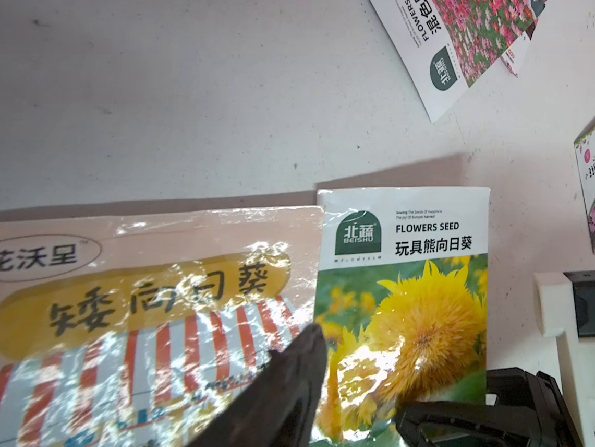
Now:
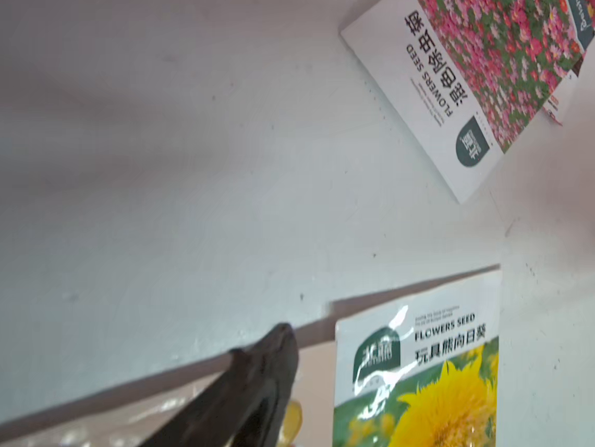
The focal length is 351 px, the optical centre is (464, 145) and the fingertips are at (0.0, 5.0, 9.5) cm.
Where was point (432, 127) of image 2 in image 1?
[411, 46]
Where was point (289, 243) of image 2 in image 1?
[286, 114]
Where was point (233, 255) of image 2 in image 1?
[239, 112]
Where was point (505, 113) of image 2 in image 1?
[470, 52]
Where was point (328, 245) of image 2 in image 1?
[320, 126]
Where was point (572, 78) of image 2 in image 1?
[525, 39]
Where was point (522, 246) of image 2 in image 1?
[481, 176]
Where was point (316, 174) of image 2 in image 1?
[314, 61]
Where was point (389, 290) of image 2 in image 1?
[371, 179]
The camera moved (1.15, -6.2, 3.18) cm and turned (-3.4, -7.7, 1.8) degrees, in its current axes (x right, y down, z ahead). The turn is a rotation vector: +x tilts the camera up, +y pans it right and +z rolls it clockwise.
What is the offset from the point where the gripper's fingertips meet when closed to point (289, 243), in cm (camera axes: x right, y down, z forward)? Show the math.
Same point in image 1: (286, 114)
Lens distortion: small
With the camera's turn undone = (286, 114) rotated by (3.4, 7.7, -1.8) degrees = (340, 100)
Parallax in y = 100 - 243 = -143 px
Pixels from centre = 100 - 145 = -45 px
Depth = (focal length × move down - pixels from centre × move ahead) / parallax = (351 × (-6.2) - (-45) × 3.18) / (-143) = (-2176.2 - (-143.1)) / (-143) = -2033.1 / (-143) = 14.2 cm
Right of the camera ≈ -7.1 cm
Down from the camera ≈ 3.7 cm
From the fingertips = (right, down, depth) - fingertips = (-7.1, 3.7, 14.2) - (0.0, 5.0, 9.5) = (-7.1, -1.3, 4.7) cm
Would closing now pinch that exact spot? no
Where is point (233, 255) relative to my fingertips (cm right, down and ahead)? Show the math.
Same point in image 1: (239, 112)
Lens distortion: small
With the camera's turn undone = (239, 112) rotated by (3.4, 7.7, -1.8) degrees = (298, 100)
Parallax in y = 100 - 255 = -155 px
Pixels from centre = 100 - 145 = -45 px
Depth = (focal length × move down - pixels from centre × move ahead) / parallax = (351 × (-6.2) - (-45) × 3.18) / (-155) = (-2176.2 - (-143.1)) / (-155) = -2033.1 / (-155) = 13.1 cm
Right of the camera ≈ -8.6 cm
Down from the camera ≈ 3.9 cm
From the fingertips = (right, down, depth) - fingertips = (-8.6, 3.9, 13.1) - (0.0, 5.0, 9.5) = (-8.6, -1.1, 3.6) cm
Would closing now pinch that exact spot? no
